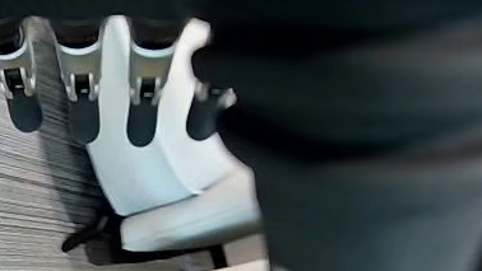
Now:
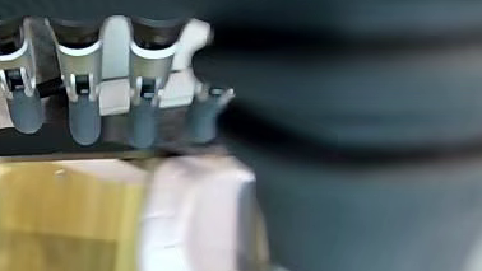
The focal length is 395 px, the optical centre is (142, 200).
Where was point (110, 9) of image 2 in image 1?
on the gripper
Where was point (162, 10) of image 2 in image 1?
on the gripper
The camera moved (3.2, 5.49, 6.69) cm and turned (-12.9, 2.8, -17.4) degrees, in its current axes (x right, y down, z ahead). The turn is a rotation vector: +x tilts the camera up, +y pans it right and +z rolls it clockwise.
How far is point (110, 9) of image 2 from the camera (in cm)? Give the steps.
In image 1: it moves with the camera, so can't triangulate
Depth by eye: about 7.4 cm
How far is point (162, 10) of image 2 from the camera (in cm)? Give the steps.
In image 1: it moves with the camera, so can't triangulate
Depth by eye: about 6.7 cm
